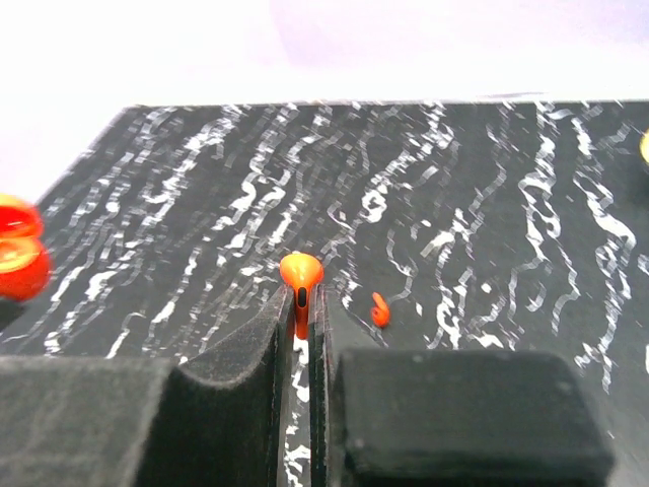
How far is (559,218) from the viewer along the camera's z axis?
35.8 cm

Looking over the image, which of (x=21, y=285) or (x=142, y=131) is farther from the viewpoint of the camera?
(x=142, y=131)

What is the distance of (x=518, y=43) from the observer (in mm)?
450

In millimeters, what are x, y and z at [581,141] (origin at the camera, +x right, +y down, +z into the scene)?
(262, -108, 403)

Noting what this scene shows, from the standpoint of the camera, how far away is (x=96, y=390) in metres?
0.032

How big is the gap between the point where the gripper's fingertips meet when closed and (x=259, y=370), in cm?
8.0

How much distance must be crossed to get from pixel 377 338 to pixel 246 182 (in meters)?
0.283

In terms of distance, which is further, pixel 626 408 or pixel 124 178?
pixel 124 178

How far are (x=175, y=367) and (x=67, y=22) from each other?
87.0 cm

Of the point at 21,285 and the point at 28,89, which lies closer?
the point at 21,285

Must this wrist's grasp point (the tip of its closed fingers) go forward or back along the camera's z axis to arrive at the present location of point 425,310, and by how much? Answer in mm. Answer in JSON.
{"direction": "forward", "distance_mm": 193}

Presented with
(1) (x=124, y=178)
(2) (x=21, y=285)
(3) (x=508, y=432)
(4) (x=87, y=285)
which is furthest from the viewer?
(1) (x=124, y=178)

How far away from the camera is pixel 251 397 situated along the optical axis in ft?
0.194

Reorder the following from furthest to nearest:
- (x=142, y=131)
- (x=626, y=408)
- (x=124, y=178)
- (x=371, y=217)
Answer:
1. (x=142, y=131)
2. (x=124, y=178)
3. (x=371, y=217)
4. (x=626, y=408)

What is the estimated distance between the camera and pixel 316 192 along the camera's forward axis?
1.544 feet

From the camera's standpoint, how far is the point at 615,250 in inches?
12.83

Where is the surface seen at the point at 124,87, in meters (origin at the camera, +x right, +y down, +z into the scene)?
(-0.390, -0.310, 0.768)

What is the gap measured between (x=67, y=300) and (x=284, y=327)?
480 millimetres

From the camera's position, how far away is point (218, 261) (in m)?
0.449

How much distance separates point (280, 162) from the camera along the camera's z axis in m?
0.524

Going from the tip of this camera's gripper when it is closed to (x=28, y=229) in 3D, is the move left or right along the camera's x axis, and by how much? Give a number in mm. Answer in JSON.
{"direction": "left", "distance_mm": 128}

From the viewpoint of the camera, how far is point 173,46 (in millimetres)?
643

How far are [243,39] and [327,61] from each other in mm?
132

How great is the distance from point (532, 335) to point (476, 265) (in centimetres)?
7.6

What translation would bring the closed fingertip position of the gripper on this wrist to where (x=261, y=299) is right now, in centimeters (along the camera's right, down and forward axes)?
(-5.6, 3.6, 25.1)

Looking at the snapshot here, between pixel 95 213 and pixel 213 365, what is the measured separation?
599mm

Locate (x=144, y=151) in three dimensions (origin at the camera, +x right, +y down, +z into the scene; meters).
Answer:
(-0.294, -0.155, 0.645)
